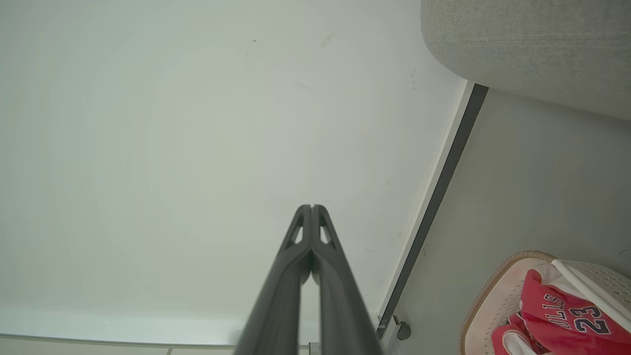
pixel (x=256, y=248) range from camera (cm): 84
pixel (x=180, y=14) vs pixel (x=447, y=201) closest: pixel (x=180, y=14)
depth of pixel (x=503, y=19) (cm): 19
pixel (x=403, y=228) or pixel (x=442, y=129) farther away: pixel (x=403, y=228)
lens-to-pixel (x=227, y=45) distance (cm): 53
